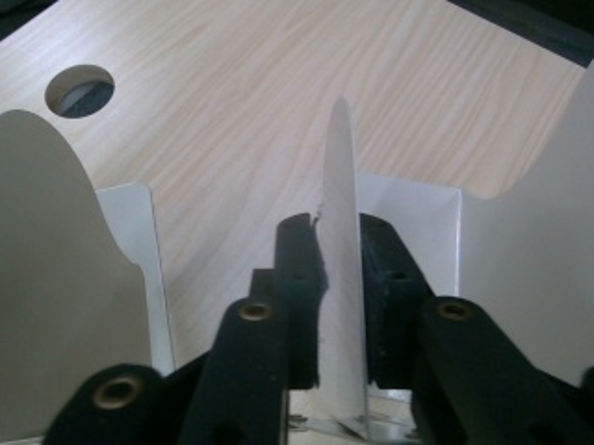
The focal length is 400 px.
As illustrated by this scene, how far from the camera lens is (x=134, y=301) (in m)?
0.207

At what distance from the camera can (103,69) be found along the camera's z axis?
0.981ft

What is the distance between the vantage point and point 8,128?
89 mm

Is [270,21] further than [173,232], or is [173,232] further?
[270,21]

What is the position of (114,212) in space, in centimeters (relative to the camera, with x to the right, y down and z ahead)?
(-11.7, -0.7, 25.4)

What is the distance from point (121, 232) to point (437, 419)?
22.7cm

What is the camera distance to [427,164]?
277mm

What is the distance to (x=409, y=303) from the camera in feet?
0.252

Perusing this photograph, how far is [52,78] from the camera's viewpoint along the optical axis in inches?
11.54

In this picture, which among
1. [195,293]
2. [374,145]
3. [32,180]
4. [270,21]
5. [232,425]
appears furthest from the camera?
[270,21]

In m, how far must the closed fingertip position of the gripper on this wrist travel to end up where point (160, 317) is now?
0.154

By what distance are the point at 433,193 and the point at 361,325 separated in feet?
0.678

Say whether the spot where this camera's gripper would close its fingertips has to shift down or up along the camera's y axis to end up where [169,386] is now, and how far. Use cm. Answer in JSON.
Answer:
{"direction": "down", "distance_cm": 1.9}

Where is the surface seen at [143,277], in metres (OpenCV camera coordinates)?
(-0.091, 0.033, 0.237)

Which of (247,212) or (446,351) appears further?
(247,212)

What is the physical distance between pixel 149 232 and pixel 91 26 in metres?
0.188

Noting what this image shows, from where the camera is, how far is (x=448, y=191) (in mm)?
270

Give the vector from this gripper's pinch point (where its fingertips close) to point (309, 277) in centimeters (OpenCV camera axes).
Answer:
(-0.6, 0.5, -3.1)

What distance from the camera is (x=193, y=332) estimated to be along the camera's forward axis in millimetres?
228

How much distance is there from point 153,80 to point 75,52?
0.069 meters

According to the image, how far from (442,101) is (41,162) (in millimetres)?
271

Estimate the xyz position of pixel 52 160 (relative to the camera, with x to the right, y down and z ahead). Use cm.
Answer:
(-7.4, -1.9, 12.0)

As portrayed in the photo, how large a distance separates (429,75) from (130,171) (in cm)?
23.0

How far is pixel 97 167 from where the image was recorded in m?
0.267

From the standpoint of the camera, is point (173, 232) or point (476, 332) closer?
point (476, 332)

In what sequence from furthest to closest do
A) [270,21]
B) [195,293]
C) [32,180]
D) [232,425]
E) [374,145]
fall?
[270,21]
[374,145]
[195,293]
[32,180]
[232,425]

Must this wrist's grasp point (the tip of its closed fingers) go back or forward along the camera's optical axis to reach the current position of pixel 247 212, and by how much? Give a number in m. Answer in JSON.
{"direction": "forward", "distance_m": 0.146}
